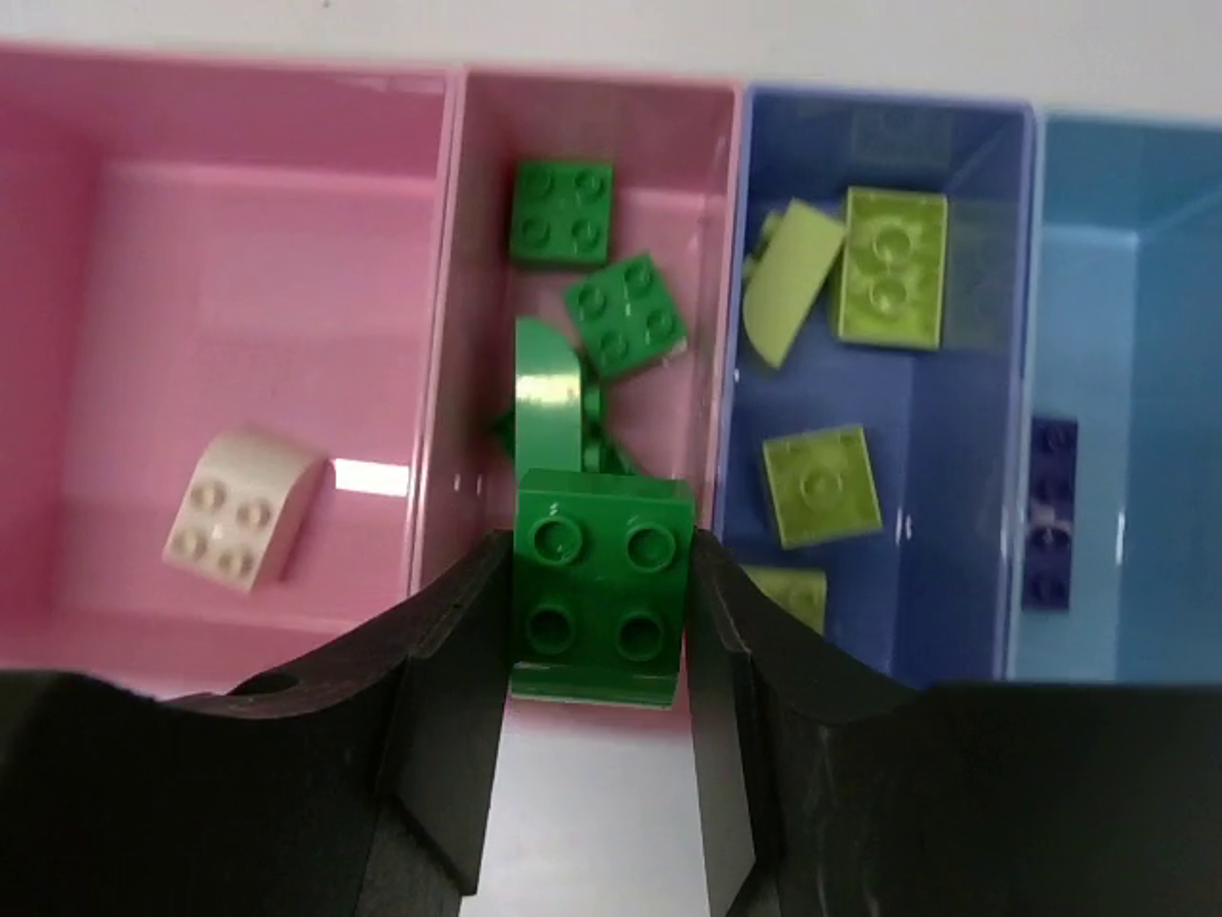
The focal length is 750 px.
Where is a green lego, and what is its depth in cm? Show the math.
Location: (821, 478)
Edge pixels: (811, 432), (832, 539)
Size in the image = √((832 - 811)² + (539 - 432)²) = 109 px
Physical size ≈ 3.3 cm
Depth = focal length × physical size / size in the image = 750 × 3.3 / 109 = 22.7 cm
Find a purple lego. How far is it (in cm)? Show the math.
Location: (1054, 438)
Edge pixels: (1045, 608), (1055, 419)
Size in the image = √((1055 - 1045)² + (608 - 419)²) = 189 px
Physical size ≈ 6.1 cm
Depth = focal length × physical size / size in the image = 750 × 6.1 / 189 = 24.2 cm
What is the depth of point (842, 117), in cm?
20.0
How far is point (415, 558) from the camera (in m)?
0.187
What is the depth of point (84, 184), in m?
0.256
